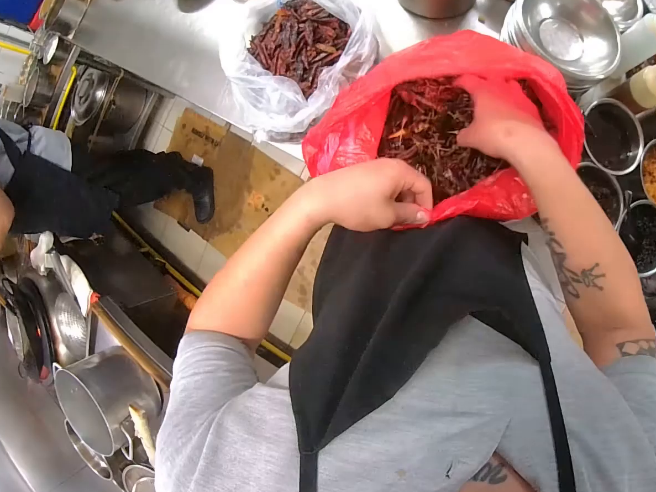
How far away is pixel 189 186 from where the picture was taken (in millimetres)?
1493

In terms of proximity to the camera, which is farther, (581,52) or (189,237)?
(189,237)

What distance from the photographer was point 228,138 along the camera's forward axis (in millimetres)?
1475

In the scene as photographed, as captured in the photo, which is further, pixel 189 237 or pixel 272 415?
pixel 189 237

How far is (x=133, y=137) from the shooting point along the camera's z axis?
1.490 m

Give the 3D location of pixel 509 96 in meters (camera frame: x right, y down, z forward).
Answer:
(0.196, -0.167, 0.311)

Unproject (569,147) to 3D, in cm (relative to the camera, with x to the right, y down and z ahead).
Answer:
(25.1, -10.4, 28.2)

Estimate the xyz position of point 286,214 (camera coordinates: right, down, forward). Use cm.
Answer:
(-4.0, -3.0, 32.8)

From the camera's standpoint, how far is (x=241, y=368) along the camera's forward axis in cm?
31.7

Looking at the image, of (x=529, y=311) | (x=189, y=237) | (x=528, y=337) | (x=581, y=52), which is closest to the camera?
(x=528, y=337)

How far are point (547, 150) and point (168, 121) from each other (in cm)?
175.2

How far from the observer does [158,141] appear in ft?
5.203

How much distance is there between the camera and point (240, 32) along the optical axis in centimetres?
48.4

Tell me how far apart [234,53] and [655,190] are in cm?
73.9

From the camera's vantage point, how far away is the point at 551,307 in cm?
27.5

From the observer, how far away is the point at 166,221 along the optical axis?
162.4 centimetres

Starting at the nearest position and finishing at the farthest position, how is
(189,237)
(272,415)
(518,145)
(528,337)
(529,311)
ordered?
(272,415)
(528,337)
(529,311)
(518,145)
(189,237)

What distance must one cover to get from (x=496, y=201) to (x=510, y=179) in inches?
1.29

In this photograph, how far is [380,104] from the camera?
39.9 cm

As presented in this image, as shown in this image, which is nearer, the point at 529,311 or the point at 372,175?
the point at 529,311

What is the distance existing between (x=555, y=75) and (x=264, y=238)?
341 mm

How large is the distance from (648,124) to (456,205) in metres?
0.438

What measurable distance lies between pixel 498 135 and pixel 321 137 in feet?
0.646
